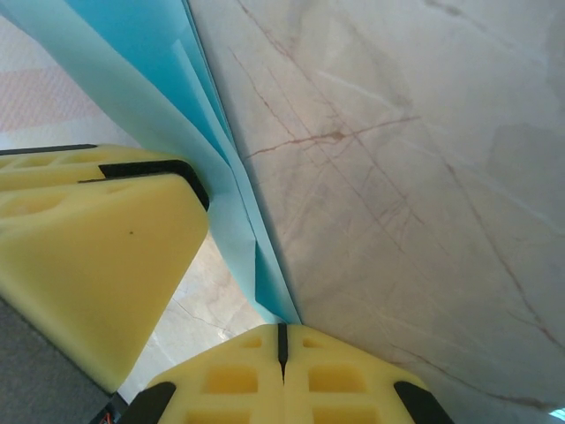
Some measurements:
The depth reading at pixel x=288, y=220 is 8 centimeters.
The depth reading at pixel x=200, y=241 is 8 centimeters.
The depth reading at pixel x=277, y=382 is 6 centimeters.
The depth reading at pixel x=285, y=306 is 9 centimeters.
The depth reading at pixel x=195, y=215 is 8 centimeters.
